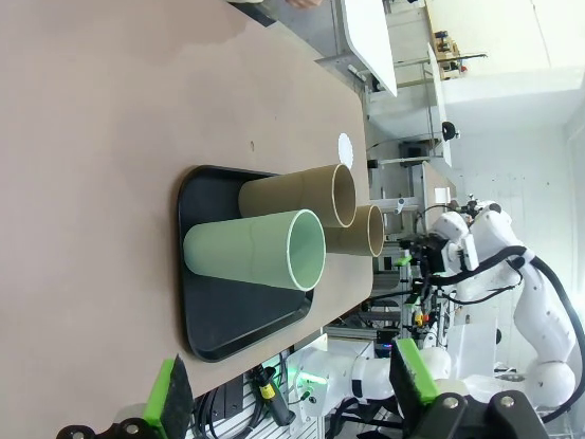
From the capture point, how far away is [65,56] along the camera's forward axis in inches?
12.48

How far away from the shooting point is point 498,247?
759mm

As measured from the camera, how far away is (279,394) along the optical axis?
0.834 metres

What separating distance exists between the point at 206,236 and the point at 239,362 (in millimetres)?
222

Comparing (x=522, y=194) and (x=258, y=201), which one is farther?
(x=522, y=194)

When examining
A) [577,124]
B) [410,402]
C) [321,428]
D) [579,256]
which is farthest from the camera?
[579,256]

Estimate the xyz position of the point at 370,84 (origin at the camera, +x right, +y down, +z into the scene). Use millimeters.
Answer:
(857, -1463, 3925)

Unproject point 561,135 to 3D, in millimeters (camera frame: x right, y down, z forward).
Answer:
(3579, -1080, 4118)

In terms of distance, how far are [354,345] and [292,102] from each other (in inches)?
78.47

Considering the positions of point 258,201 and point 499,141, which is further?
point 499,141

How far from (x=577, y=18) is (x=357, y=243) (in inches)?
193.44

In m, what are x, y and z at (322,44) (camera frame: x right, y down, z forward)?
(0.243, -1.384, 2.824)

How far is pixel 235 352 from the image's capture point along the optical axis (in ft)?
1.709

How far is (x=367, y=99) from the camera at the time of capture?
4060mm

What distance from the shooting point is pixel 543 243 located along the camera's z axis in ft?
14.303

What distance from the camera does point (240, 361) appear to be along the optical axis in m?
0.548

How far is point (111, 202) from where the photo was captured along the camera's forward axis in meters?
0.374

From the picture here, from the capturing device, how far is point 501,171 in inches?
181.45

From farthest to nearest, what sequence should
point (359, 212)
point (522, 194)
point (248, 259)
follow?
point (522, 194), point (359, 212), point (248, 259)

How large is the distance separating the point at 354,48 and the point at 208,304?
99.9 centimetres

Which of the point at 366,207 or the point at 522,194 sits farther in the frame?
the point at 522,194

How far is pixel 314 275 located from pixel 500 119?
4.554 metres

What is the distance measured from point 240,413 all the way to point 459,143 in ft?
16.226
